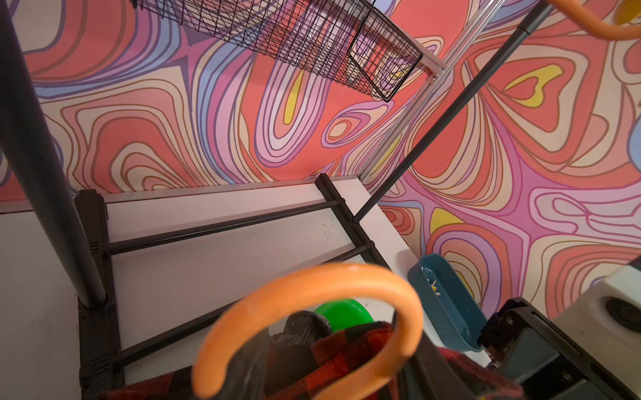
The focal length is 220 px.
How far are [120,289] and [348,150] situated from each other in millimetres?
681

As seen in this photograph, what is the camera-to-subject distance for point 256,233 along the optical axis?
534mm

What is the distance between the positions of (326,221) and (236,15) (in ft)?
1.60

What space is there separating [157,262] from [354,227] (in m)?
0.48

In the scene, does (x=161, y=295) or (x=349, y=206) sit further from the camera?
(x=349, y=206)

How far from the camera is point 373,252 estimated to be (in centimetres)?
63.4

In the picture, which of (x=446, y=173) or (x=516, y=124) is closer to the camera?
(x=516, y=124)

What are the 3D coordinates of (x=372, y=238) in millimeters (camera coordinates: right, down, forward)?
(163, 126, 726)

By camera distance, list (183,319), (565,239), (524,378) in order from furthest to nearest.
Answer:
(565,239) → (183,319) → (524,378)

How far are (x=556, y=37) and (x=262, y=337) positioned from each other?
840 millimetres

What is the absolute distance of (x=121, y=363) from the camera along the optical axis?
28.2 cm

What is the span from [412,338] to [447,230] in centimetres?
79.9

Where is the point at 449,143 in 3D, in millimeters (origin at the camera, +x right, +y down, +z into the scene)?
(412, -163, 720)

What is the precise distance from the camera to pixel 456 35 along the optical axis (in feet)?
2.14

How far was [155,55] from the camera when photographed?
344mm

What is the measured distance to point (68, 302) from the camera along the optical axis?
1.034 feet

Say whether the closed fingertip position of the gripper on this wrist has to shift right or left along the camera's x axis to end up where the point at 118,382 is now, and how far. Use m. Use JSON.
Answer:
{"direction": "left", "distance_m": 0.249}

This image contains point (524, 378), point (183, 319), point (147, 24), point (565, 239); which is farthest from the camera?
point (565, 239)

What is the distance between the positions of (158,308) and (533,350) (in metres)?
0.47

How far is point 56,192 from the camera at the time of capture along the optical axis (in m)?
0.17

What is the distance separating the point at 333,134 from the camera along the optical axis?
2.301ft

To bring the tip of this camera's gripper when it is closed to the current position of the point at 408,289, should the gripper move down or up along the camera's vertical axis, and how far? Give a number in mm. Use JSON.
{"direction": "up", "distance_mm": 28}

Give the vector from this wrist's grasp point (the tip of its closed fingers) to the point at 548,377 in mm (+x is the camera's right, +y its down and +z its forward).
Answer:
(177, 82, 79)

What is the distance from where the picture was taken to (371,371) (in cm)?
6.9

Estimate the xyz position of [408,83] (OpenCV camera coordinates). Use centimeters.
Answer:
(27.6, -34.0, 71.3)

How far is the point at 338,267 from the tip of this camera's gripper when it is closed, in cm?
5.5

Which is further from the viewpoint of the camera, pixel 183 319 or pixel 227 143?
pixel 227 143
